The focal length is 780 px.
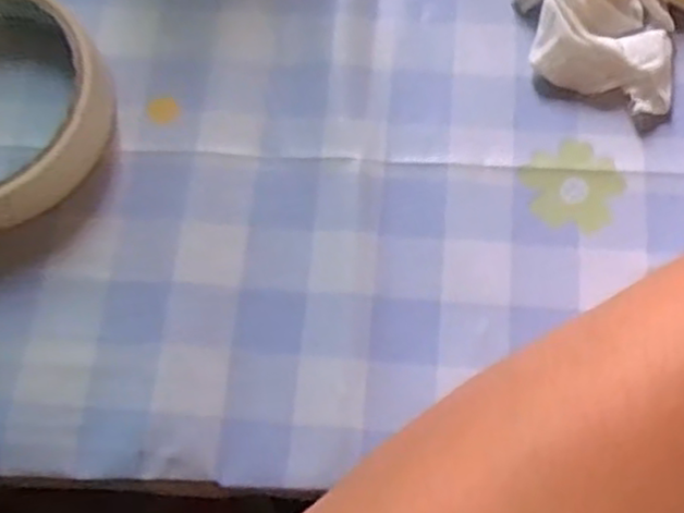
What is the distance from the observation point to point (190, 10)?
0.958 feet

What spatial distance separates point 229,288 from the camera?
9.96 inches

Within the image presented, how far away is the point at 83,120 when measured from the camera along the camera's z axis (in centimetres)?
26.2

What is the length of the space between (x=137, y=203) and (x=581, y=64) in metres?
0.155

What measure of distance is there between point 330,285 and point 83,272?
0.081 metres

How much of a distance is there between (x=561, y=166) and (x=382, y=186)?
0.060m

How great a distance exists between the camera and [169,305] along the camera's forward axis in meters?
0.252

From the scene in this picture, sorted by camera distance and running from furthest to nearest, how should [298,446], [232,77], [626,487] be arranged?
[232,77], [298,446], [626,487]

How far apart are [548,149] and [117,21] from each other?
0.533 ft

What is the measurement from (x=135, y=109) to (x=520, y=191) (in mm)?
136

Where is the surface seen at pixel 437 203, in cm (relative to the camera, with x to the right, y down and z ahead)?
(3.2, -1.8, 25.5)

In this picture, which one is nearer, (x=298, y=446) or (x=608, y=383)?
(x=608, y=383)

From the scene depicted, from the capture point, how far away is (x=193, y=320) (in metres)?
0.249

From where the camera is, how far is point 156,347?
0.248 m

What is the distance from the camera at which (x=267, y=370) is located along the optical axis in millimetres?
243

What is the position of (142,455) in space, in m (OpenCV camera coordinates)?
(-0.058, 0.059, 0.239)

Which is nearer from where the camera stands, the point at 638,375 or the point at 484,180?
the point at 638,375

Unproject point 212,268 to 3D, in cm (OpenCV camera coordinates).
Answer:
(-4.1, 0.4, 25.5)

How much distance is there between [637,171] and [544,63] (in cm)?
4.9

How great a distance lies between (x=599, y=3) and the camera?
0.832 ft

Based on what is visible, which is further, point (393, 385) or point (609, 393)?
point (393, 385)

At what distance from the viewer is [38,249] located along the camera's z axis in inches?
10.54

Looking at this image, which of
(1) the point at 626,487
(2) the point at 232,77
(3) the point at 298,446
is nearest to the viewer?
(1) the point at 626,487
